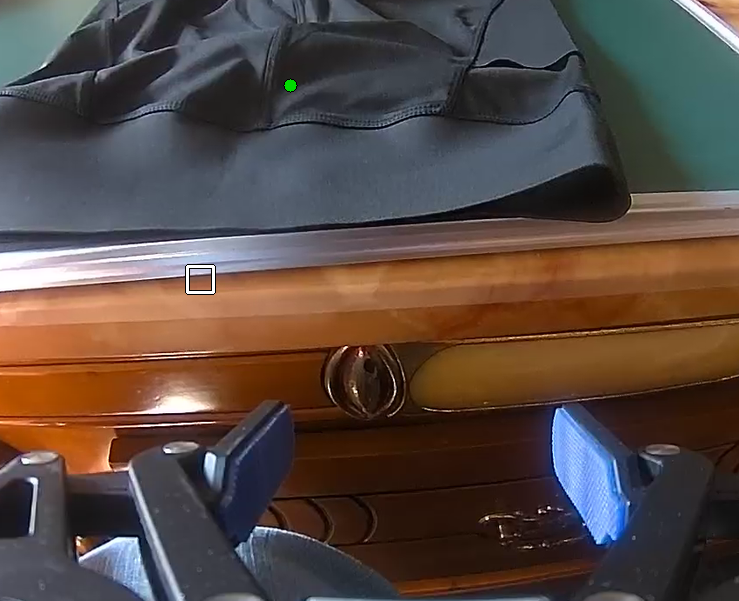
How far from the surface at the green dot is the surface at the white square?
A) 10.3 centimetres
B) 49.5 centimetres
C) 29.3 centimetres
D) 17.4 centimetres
A)

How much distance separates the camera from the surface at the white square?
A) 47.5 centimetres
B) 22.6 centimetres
B)

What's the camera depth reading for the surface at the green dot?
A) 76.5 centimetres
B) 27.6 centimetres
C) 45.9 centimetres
B)

